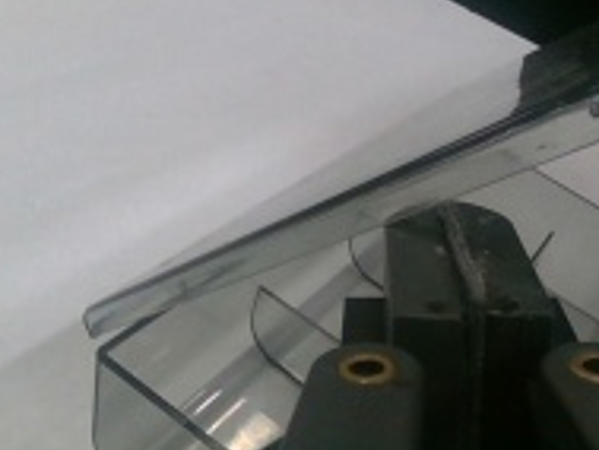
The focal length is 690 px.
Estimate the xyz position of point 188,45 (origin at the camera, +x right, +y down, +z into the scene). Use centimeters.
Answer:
(-5.6, -9.3, 36.9)

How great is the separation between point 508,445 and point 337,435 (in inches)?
1.11

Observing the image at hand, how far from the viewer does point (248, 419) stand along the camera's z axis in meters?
0.197

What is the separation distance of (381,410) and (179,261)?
18.0 cm

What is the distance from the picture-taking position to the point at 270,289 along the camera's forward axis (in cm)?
24.0

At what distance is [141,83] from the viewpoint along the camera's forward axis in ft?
1.072

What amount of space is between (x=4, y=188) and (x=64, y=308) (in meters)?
0.060

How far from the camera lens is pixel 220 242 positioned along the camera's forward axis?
0.252 meters

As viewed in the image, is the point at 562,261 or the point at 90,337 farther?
the point at 562,261

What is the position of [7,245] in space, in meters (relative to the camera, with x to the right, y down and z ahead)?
(-0.092, 0.007, 0.229)

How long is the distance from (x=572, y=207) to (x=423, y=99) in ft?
0.493

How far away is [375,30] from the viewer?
45.4cm

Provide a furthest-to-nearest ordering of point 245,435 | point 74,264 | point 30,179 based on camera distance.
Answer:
point 30,179, point 74,264, point 245,435

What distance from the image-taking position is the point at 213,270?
0.170 m

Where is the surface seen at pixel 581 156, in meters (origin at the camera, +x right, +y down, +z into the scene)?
(0.165, -0.040, 0.388)

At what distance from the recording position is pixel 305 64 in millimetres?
389

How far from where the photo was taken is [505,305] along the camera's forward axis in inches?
3.22

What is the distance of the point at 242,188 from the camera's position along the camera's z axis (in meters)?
0.283

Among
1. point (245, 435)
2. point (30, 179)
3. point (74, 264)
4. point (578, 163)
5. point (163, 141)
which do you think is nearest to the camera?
point (245, 435)

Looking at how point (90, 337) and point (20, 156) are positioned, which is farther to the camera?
point (20, 156)

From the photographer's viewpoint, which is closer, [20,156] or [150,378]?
[150,378]

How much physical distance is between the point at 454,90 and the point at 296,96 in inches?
4.52

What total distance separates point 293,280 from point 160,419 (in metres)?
0.106
